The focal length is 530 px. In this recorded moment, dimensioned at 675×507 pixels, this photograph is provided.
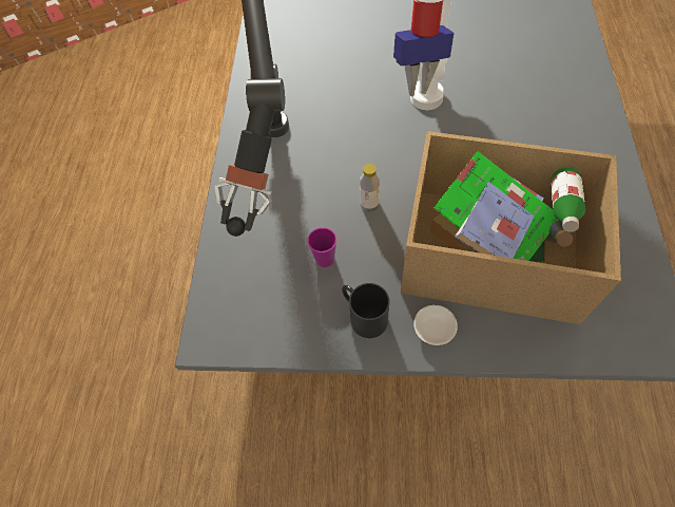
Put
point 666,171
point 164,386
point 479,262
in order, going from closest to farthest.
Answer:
point 479,262, point 164,386, point 666,171

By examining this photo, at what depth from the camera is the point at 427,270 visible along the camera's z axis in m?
1.11

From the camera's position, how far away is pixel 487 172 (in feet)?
3.69

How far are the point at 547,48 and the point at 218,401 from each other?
1.58m

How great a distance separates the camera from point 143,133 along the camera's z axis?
8.185ft

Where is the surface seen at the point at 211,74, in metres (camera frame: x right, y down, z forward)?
(-0.637, -0.904, 2.667)

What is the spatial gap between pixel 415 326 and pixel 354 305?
0.462 ft

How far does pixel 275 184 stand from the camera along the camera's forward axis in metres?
1.40

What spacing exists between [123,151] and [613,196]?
210.5 cm

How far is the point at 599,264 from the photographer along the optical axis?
1.07 meters

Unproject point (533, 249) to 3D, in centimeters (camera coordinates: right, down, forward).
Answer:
(41.5, -0.8, 111.8)

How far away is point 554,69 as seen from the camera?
155.3 cm

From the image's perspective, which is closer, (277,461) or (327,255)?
(327,255)

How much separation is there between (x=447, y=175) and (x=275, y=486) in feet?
3.73

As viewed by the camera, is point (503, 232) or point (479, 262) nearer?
point (479, 262)

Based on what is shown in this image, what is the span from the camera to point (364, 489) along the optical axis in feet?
5.56

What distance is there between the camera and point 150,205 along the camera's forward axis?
2288 mm
